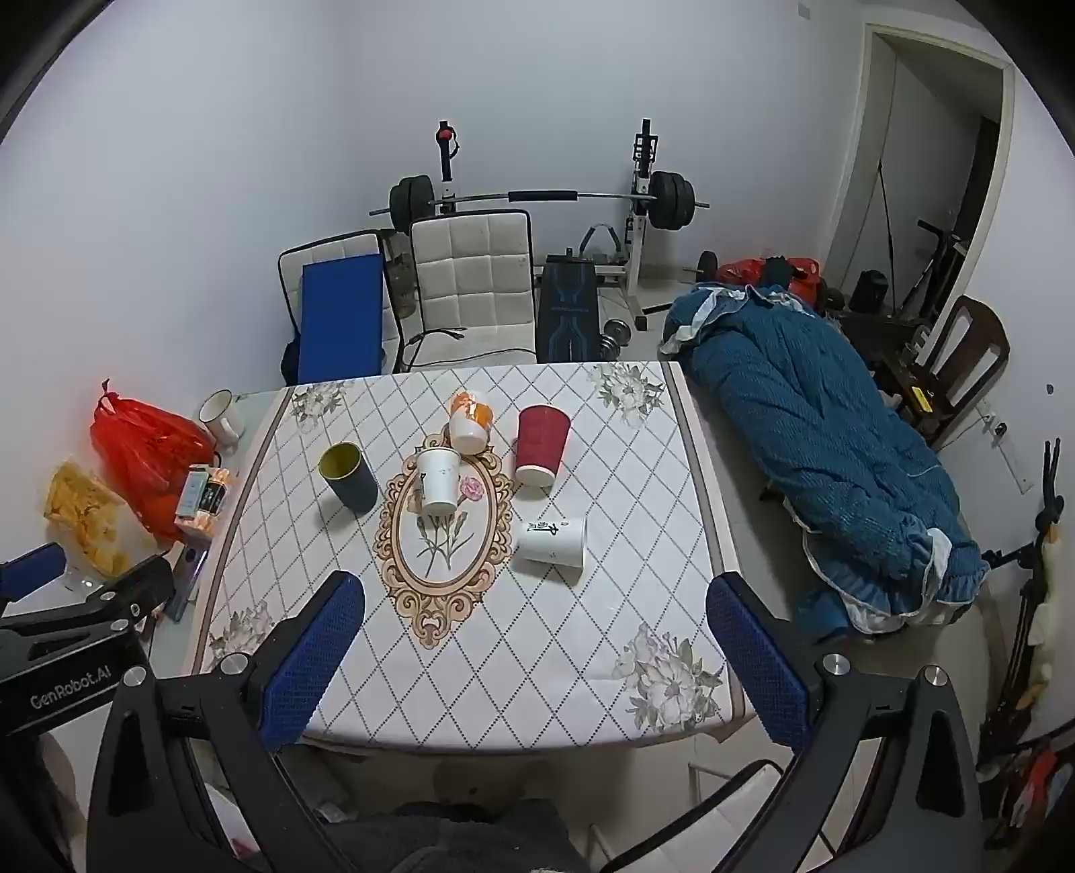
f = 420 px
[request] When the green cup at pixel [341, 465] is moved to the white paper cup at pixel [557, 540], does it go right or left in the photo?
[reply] Right.
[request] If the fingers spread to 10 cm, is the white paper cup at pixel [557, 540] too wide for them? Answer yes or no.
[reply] No.
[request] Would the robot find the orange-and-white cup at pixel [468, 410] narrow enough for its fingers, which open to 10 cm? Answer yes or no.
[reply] Yes.
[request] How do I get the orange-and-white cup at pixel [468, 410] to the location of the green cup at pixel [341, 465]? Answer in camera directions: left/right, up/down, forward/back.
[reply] Left by 19.7 cm, down by 9.0 cm, back by 7.1 cm.
